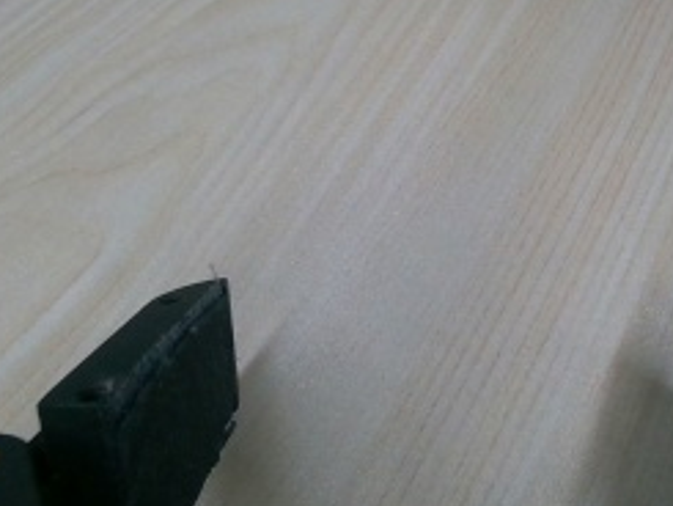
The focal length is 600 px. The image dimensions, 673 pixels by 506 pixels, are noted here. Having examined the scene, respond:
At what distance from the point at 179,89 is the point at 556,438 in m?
0.11

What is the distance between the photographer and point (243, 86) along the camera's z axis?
0.14 m

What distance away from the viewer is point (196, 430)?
79mm

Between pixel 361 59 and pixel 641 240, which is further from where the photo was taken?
pixel 361 59

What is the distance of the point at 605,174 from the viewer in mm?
121

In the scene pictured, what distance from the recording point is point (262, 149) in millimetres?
134

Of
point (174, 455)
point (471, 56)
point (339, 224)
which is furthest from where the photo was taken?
point (471, 56)

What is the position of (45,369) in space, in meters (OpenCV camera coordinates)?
(-0.051, 0.021, 0.113)

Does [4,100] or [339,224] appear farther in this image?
[4,100]

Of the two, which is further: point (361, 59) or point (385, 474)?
point (361, 59)

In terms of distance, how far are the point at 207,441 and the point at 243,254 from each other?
4.6 centimetres

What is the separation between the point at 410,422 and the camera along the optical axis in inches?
3.93

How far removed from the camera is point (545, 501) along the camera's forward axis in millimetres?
91

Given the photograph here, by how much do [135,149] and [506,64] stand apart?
0.284 ft

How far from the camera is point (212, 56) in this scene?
150 mm

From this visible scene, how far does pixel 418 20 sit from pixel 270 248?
0.07 meters

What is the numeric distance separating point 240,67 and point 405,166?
49 millimetres

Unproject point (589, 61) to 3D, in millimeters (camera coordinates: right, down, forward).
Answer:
(60, -46, 138)

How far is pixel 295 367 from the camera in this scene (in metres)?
0.11

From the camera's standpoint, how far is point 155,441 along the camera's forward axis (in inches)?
2.73

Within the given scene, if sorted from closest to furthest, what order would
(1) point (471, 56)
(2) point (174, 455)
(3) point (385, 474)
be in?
(2) point (174, 455) → (3) point (385, 474) → (1) point (471, 56)

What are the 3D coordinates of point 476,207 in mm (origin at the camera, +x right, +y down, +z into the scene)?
(29, -9, 120)

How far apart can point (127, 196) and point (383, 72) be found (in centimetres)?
6.3
